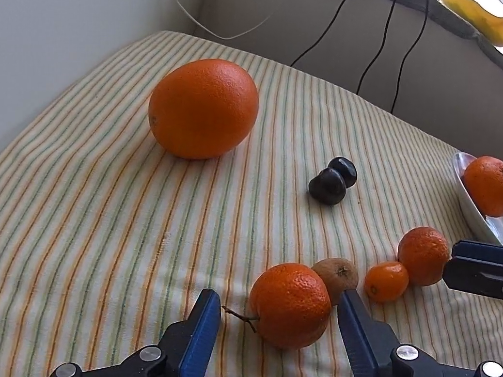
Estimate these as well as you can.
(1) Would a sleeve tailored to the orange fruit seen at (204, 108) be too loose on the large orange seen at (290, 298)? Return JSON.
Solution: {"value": "yes"}
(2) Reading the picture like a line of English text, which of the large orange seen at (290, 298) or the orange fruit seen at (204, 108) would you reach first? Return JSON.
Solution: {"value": "the orange fruit"}
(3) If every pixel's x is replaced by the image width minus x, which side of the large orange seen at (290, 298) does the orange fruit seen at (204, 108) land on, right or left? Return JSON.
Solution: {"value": "right"}
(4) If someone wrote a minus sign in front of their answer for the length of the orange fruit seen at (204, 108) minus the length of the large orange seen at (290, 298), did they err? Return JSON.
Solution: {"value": "yes"}
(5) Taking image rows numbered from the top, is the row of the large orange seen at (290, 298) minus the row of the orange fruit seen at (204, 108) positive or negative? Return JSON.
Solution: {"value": "positive"}
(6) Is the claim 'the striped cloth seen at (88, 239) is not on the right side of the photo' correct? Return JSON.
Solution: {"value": "yes"}
